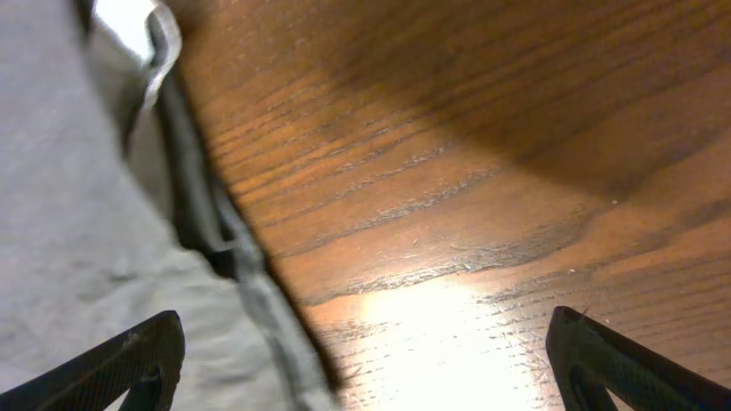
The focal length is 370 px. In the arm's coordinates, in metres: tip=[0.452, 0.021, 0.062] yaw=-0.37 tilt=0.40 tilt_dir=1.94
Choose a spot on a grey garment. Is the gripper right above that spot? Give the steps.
Grey garment: at (97, 270)
Where the gripper would land: (408, 261)
Error right in the picture ≈ -0.183 m
Error up in the picture ≈ -0.021 m
Picture right, in the arm's axes = (cos(yaw), sin(yaw)) = (cos(-0.37), sin(-0.37)) = (0.932, -0.362)
Picture up, in the arm's axes = (-sin(yaw), cos(yaw)) = (0.362, 0.932)
Move = error right × picture right + error up × picture up = -0.183 × (0.932, -0.362) + (-0.021) × (0.362, 0.932) = (-0.178, 0.047) m
Goal = tip + move = (0.452, 0.021) + (-0.178, 0.047) = (0.274, 0.068) m
Length of the move = √((-0.178)² + 0.047²) = 0.184 m
Lined up (within 0.02 m)? 0.184 ≥ 0.02, so no
